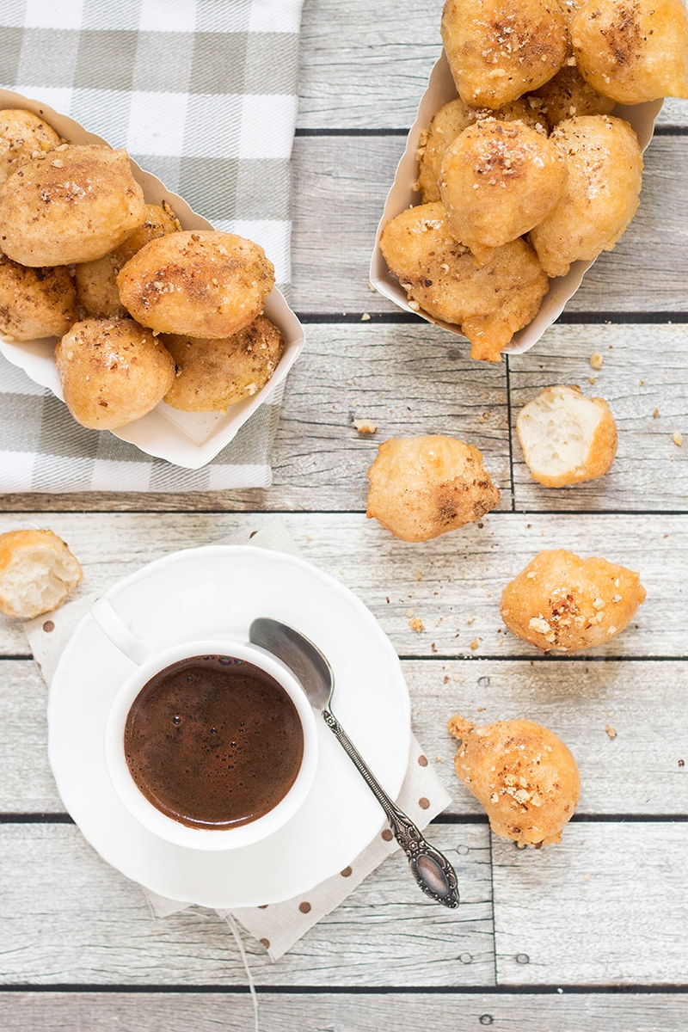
<question>Distance, the cardboard serving tray at (414, 197) to the white coffee cup at (130, 697)?</question>
<answer>roughly 226 mm</answer>
<question>Distance, the white saucer at (230, 613) to the metal spoon at (321, 697)?</question>
<answer>roughly 48 mm</answer>
<question>Distance, the fried dough ball at (462, 279) to pixel (653, 356)?</question>
<answer>roughly 101 mm</answer>
<question>Distance, pixel (80, 784) to pixel (199, 446)?</question>
<answer>roughly 139 mm</answer>
<question>How far away from the viewer does the white saucer at (230, 613) sit?</question>
<answer>roughly 491 mm</answer>
<question>Please report the distance between the lens and the fried dough ball at (462, 279).</question>
<answer>roughly 485 mm</answer>
